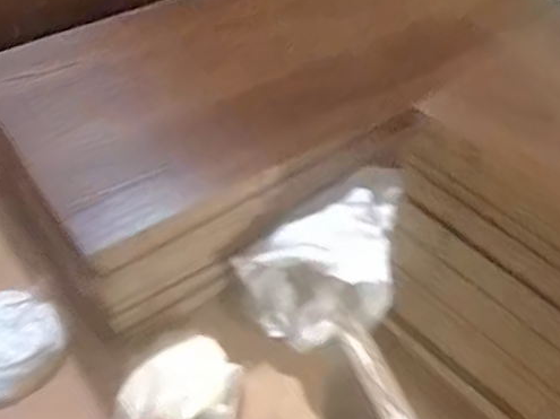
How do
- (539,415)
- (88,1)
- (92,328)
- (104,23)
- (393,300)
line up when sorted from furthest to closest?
(88,1) → (104,23) → (92,328) → (393,300) → (539,415)

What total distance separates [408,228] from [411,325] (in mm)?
107

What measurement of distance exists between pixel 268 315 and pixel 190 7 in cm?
41.7

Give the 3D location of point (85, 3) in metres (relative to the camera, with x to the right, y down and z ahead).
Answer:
(-0.325, -0.344, 1.065)

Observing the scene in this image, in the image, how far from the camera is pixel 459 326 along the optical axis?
546 millimetres

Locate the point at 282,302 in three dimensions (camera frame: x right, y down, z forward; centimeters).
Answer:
(0.3, 9.7, 66.3)

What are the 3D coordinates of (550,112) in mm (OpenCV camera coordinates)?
(212, -76, 492)

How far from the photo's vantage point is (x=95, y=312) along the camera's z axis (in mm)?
628

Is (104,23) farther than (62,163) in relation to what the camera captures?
Yes

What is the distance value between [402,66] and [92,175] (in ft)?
1.23

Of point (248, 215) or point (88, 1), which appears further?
point (88, 1)

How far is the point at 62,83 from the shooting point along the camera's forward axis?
71.3 cm

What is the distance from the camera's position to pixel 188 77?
0.73 meters

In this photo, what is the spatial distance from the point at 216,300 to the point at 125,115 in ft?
0.79

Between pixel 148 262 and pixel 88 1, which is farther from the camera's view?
pixel 88 1

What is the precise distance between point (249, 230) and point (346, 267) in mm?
159

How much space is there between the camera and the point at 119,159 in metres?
0.64

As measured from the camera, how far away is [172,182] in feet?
2.01

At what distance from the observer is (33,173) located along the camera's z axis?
23.94 inches

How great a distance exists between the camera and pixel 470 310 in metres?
0.53

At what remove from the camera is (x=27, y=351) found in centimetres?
65.9

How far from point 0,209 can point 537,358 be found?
66.9 centimetres

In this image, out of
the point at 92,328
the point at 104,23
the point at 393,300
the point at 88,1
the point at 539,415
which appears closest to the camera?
the point at 539,415
